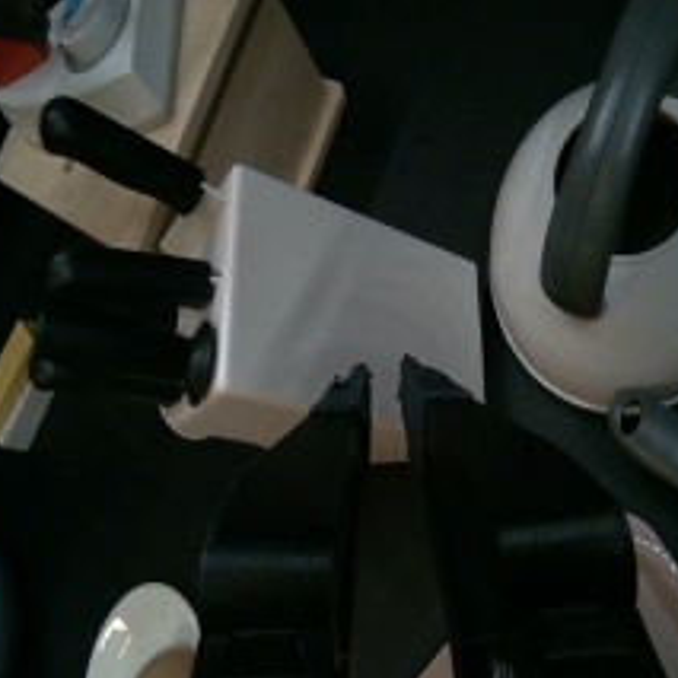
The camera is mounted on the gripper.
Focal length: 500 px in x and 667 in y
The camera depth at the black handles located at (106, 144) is 17.9 centimetres.
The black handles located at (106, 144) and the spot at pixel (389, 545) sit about 19.7 centimetres from each other.
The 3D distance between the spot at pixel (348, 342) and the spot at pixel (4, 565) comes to 31.7 centimetres.
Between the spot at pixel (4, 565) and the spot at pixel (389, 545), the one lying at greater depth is the spot at pixel (4, 565).
